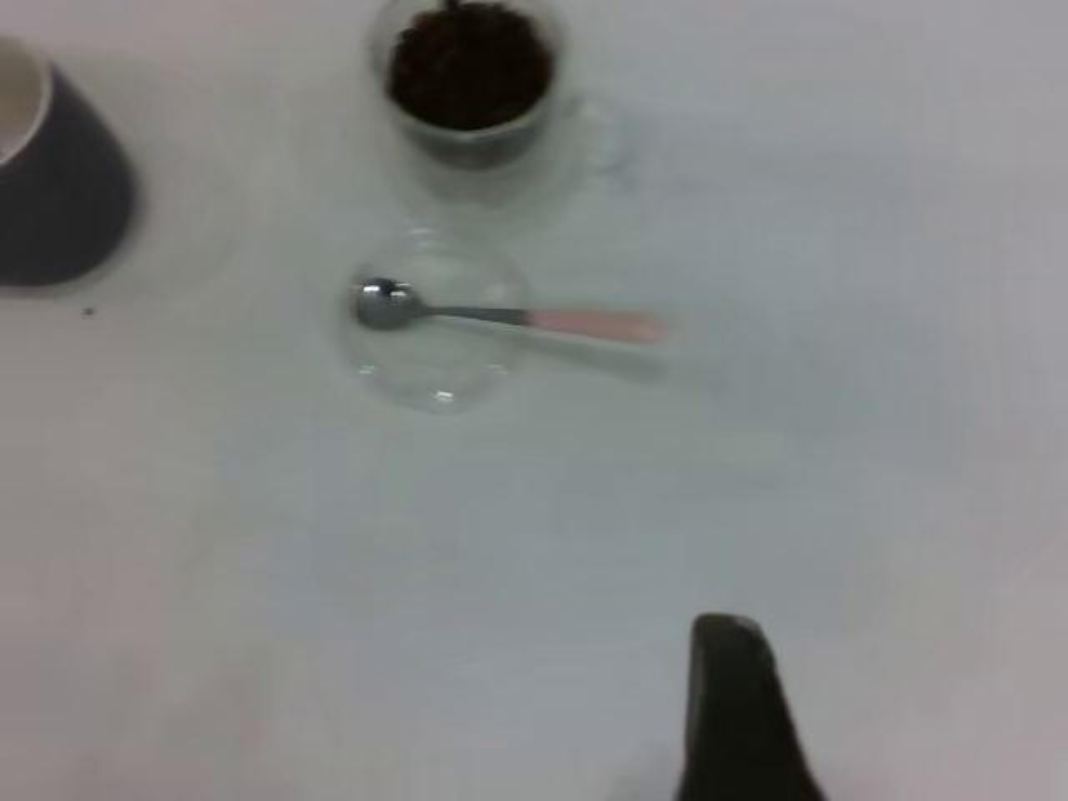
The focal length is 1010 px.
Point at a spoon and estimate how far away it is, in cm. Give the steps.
Location: (387, 304)
Edges: (352, 302), (653, 318)
Size in pixels = sqrt((653 - 352)^2 + (318 - 302)^2) = 301 px
Real size: about 14.2 cm
Depth = focal length * real size / size in pixels = 1010 * 14.2 / 301 = 47.6 cm
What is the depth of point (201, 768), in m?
0.41
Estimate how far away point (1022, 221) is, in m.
0.50
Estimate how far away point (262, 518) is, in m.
0.45
